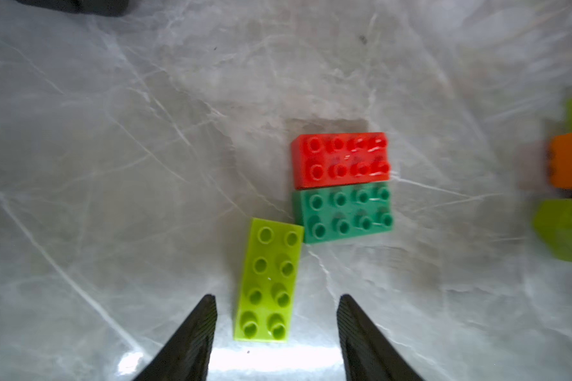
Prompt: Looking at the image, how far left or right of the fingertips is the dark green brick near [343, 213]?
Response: Right: 45 mm.

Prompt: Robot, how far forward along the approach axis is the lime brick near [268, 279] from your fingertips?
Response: Approx. 28 mm.

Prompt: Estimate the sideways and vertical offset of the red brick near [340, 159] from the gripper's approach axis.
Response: Right: 43 mm; up: 38 mm.

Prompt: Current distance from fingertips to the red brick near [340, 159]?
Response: Approx. 94 mm.

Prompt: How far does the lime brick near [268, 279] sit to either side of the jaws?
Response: Left: 5 mm.

